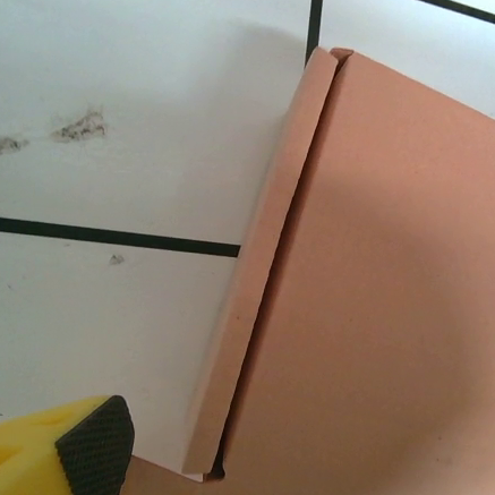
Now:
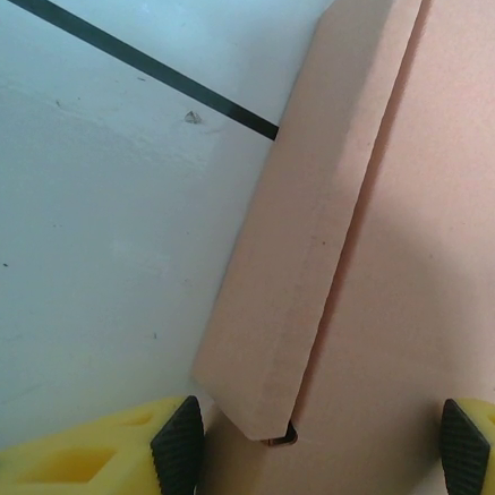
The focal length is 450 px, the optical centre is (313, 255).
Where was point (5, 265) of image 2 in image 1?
[1, 415]
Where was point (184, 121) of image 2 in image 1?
[109, 265]
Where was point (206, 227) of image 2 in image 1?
[149, 342]
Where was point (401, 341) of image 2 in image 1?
[281, 431]
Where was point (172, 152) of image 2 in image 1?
[106, 292]
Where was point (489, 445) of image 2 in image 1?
on the gripper
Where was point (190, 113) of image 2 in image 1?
[113, 257]
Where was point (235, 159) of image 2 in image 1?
[160, 280]
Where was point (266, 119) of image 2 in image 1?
[181, 237]
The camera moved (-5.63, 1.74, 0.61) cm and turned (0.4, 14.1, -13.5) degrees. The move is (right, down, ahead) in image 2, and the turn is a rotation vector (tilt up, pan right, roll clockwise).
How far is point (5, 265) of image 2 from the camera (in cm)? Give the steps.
In image 1: (1, 415)
Lens distortion: too large to triangulate
Estimated depth ≈ 8.7 cm
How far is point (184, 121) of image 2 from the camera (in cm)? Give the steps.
In image 1: (109, 265)
Lens distortion: small
Corrected for the turn = (109, 265) rotated by (-0.4, -14.1, 13.5) degrees = (-40, 200)
Shift in x = -40 - 184 = -224 px
Pixels from centre = -40 - 313 = -353 px
Depth = (focal length * move right - pixels from centre * move ahead) / shift = (450 * (-5.63) - (-353) * 0.61) / (-224) = (-2533.5 - (-215.33)) / (-224) = -2318.17 / (-224) = 10.3 cm
